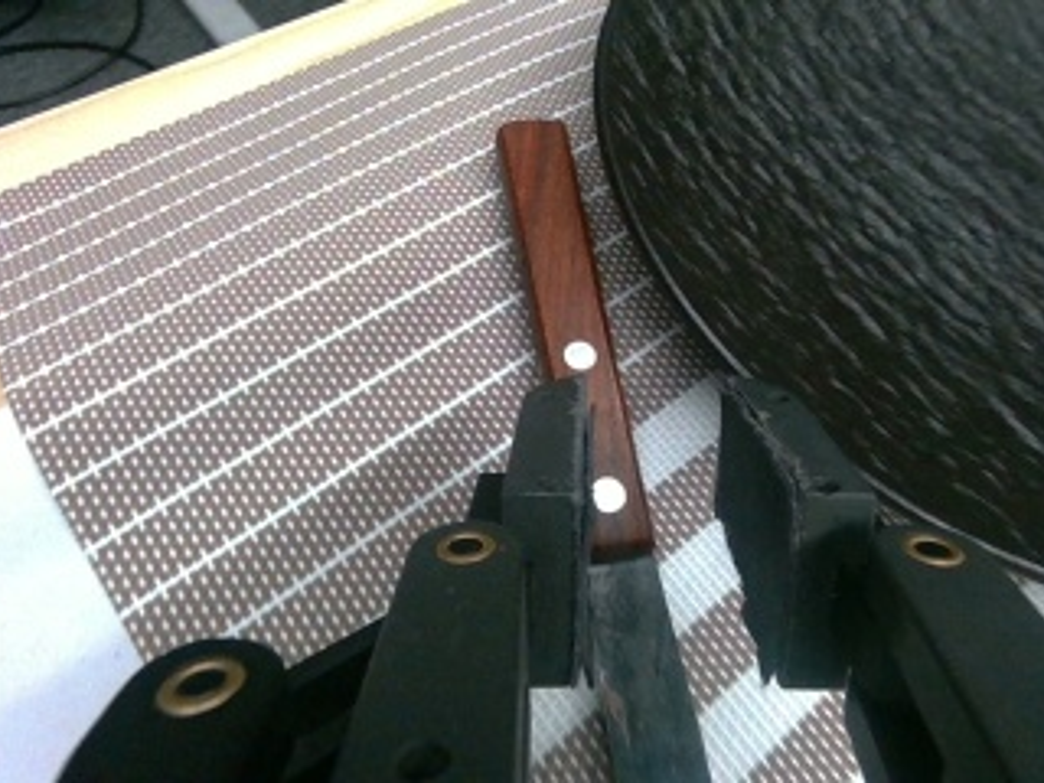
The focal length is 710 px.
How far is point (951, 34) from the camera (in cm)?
18.5
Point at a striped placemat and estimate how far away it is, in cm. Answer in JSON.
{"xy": [256, 301], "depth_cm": 14.1}
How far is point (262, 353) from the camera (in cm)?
13.6
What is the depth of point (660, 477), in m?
0.133
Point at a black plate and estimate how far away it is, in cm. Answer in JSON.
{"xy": [951, 190], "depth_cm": 16.2}
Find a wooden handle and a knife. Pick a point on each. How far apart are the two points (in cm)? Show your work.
Wooden handle: at (562, 285), depth ~ 13.1 cm
Knife: at (637, 670), depth ~ 9.3 cm
Offset across the image ~ 5.8 cm
Depth offset = 13.1 - 9.3 = 3.8 cm
Distance = sqrt(offset across the image**2 + depth offset**2) = sqrt(5.8**2 + 3.8**2) = 6.9 cm
